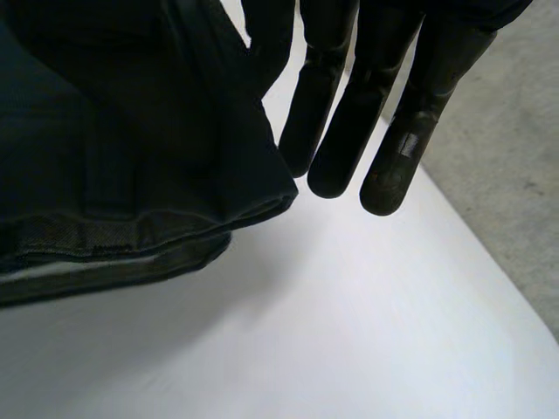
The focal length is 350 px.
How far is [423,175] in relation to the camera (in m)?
0.563

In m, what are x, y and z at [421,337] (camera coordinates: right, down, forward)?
(0.131, 0.118, 0.309)

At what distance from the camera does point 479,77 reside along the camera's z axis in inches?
20.04

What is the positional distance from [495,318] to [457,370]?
16.7 cm

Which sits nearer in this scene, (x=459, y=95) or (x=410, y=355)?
(x=410, y=355)

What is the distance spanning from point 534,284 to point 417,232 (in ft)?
0.895

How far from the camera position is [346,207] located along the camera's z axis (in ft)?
1.157

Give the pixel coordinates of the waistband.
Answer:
[87, 236]

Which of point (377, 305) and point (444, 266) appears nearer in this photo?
point (377, 305)

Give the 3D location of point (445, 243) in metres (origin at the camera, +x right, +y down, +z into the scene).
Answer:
(0.231, 0.050, 0.468)

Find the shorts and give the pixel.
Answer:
[113,132]

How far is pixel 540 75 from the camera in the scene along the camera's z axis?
47.0cm

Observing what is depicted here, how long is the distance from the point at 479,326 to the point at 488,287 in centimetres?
11.0

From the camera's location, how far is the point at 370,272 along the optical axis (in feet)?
1.045

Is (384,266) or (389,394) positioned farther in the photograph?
(384,266)

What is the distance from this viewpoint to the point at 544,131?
483 millimetres

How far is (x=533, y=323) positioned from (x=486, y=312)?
0.156 meters

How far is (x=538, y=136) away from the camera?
488 mm

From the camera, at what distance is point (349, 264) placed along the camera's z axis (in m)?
0.306
